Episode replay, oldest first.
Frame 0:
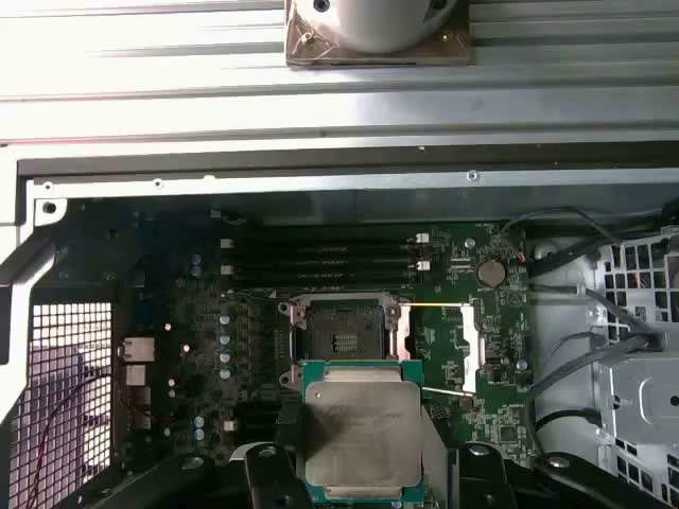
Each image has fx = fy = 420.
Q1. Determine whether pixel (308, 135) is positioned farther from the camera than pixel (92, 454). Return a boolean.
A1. true

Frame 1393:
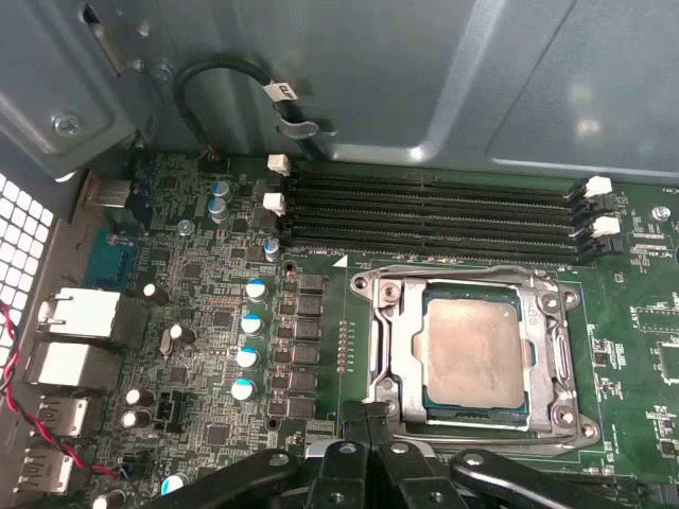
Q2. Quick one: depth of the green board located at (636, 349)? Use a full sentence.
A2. The green board located at (636, 349) lies at roughly 18.1 centimetres from the camera.

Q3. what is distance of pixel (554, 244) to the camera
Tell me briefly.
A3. Along the camera's viewing axis, pixel (554, 244) is 19.6 centimetres out.

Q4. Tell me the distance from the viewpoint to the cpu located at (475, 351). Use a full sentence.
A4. In camera coordinates, the cpu located at (475, 351) has a depth of 17.0 centimetres.

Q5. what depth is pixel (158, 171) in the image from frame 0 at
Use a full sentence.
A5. Seen from the camera, pixel (158, 171) in the image from frame 0 lies at a depth of 18.5 centimetres.

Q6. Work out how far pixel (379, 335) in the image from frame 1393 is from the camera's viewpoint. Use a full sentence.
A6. The distance from the camera to pixel (379, 335) in the image from frame 1393 is 17.6 centimetres.

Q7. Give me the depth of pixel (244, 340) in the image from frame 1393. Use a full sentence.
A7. The camera depth at pixel (244, 340) in the image from frame 1393 is 17.6 centimetres.

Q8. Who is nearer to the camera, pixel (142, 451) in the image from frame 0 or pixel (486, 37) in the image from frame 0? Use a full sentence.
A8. In the comparison between pixel (142, 451) in the image from frame 0 and pixel (486, 37) in the image from frame 0, the closer to the camera is pixel (142, 451) in the image from frame 0.

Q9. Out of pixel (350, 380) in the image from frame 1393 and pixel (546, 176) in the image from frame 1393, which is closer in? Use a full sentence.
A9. Comparing pixel (350, 380) in the image from frame 1393 with pixel (546, 176) in the image from frame 1393, the nearer to the camera is pixel (350, 380) in the image from frame 1393.

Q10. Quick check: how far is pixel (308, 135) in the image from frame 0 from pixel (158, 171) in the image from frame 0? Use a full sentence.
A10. As the crow flies, pixel (308, 135) in the image from frame 0 to pixel (158, 171) in the image from frame 0 is 19.6 centimetres.

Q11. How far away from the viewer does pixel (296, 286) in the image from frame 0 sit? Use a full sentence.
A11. The camera sees pixel (296, 286) in the image from frame 0 at a depth of 32.8 centimetres.

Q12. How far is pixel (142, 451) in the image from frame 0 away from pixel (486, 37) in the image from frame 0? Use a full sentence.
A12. Pixel (142, 451) in the image from frame 0 and pixel (486, 37) in the image from frame 0 are 43.7 centimetres apart.

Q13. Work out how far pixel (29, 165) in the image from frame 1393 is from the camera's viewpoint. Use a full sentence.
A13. The camera is separated from pixel (29, 165) in the image from frame 1393 by 13.8 centimetres.

